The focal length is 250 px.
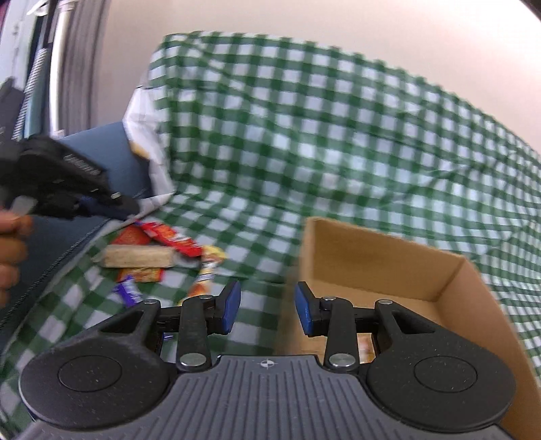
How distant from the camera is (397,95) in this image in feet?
1.633

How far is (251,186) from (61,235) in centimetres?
41.3

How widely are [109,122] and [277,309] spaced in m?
0.914

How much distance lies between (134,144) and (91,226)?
183 millimetres

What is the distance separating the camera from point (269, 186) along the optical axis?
0.569m

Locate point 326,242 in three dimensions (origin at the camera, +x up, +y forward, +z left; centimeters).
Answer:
(-2.2, 34.1, -8.1)

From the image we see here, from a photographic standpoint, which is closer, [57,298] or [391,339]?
[391,339]

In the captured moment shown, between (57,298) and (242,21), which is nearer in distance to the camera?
(57,298)

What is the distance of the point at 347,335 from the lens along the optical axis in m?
0.068

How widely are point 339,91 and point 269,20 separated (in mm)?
300

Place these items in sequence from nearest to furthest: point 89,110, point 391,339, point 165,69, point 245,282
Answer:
point 391,339 < point 245,282 < point 165,69 < point 89,110

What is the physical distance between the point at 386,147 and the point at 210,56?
478 mm

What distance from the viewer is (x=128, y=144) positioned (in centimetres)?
42.8

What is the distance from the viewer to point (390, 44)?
50.0cm

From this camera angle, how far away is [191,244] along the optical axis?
41.9 cm

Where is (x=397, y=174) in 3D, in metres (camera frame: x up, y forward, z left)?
(0.123, 0.541, -0.312)

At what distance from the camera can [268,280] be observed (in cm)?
40.0

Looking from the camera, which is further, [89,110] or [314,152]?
[89,110]

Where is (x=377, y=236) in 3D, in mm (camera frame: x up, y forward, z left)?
(-14, 323, -150)

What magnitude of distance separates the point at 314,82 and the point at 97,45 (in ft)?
2.704

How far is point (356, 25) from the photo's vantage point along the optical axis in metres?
0.497

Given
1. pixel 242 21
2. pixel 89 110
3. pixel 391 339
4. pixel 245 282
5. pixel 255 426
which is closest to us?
pixel 255 426

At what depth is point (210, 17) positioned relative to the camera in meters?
0.555
